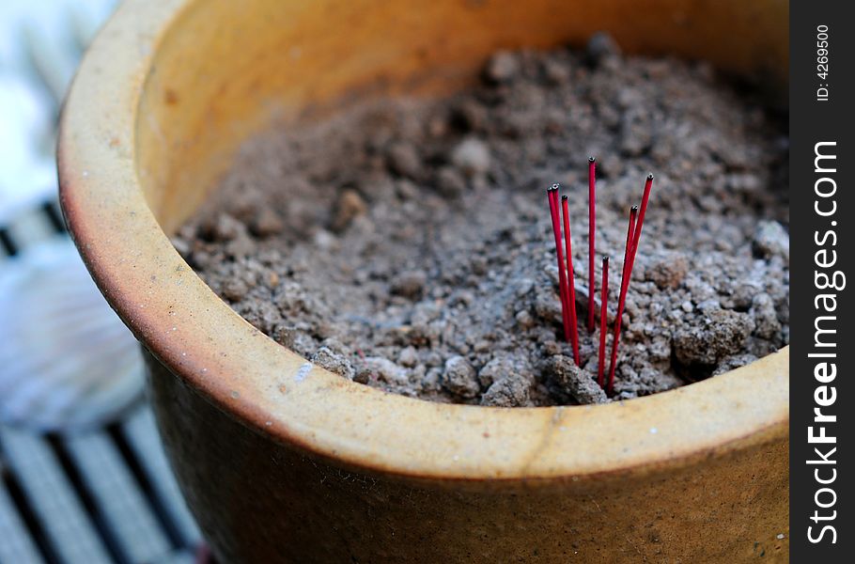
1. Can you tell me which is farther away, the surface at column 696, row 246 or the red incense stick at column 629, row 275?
The surface at column 696, row 246.
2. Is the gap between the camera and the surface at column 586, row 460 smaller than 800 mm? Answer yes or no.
Yes.
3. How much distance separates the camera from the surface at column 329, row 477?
Depth: 436 mm.
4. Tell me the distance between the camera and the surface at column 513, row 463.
Close to 409 mm.
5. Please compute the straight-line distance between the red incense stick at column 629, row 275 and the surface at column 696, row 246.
Approximately 83 mm.
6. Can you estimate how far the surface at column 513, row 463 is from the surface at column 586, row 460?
Estimated: 20 mm.
